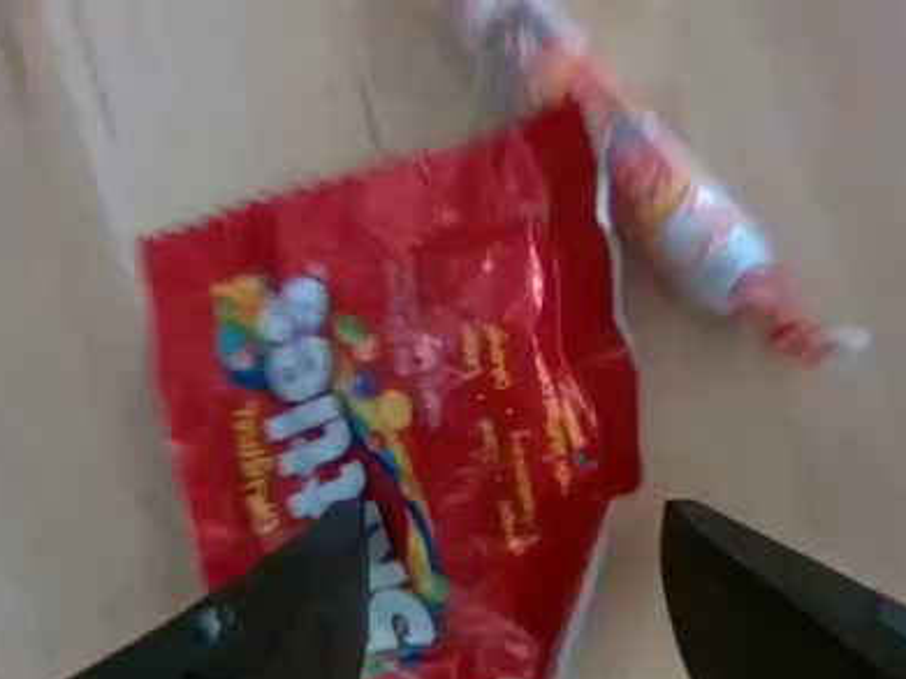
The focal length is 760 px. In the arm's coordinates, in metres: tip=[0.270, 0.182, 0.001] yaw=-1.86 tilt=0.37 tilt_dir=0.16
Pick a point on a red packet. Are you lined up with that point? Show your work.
Red packet: at (399, 362)
Spot straight below the gripper: (537, 541)
Gap right in the image ~ -0.018 m
Gap up in the image ~ 0.026 m
Image right, in the arm's axes = (cos(yaw), sin(yaw)) = (cos(-1.86), sin(-1.86)) = (-0.285, -0.958)
Image up, in the arm's axes = (-sin(yaw), cos(yaw)) = (0.958, -0.285)
Move = gap right * image right + gap up * image up = -0.018 * (-0.285, -0.958) + 0.026 * (0.958, -0.285) = (0.030, 0.010) m
Goal = tip + move = (0.270, 0.182) + (0.030, 0.010) = (0.300, 0.192) m
Length of the move = sqrt(0.030**2 + 0.010**2) = 0.032 m
Lined up (within 0.02 m)? 0.032 >= 0.02, so no
